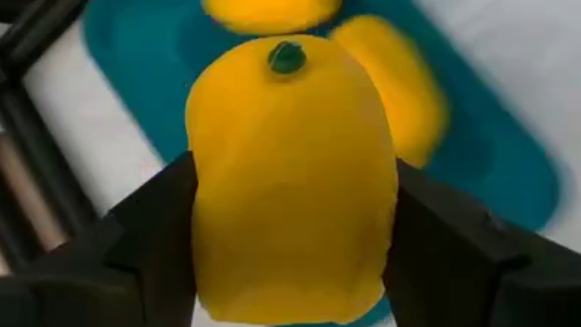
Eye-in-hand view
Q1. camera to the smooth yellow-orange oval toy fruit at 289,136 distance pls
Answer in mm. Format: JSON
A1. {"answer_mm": 83}

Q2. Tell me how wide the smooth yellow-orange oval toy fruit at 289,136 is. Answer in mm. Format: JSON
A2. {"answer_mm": 35}

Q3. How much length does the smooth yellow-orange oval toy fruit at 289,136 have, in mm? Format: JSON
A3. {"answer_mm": 54}

